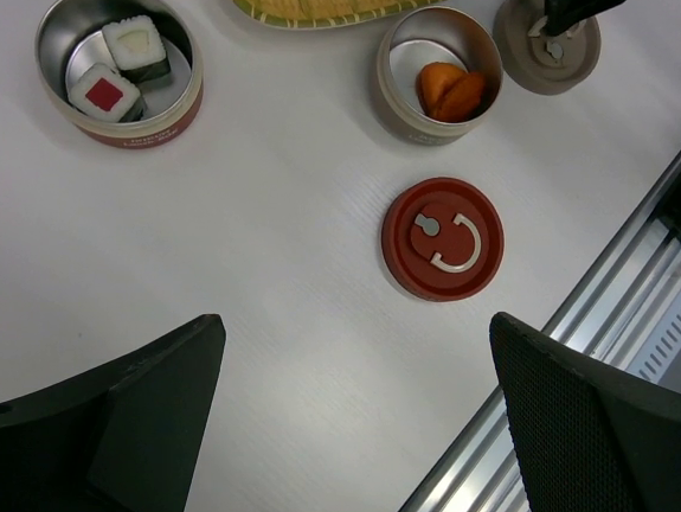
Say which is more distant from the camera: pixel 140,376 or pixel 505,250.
pixel 505,250
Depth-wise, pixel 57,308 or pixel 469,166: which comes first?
pixel 57,308
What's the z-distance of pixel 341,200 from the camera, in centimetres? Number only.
42.2
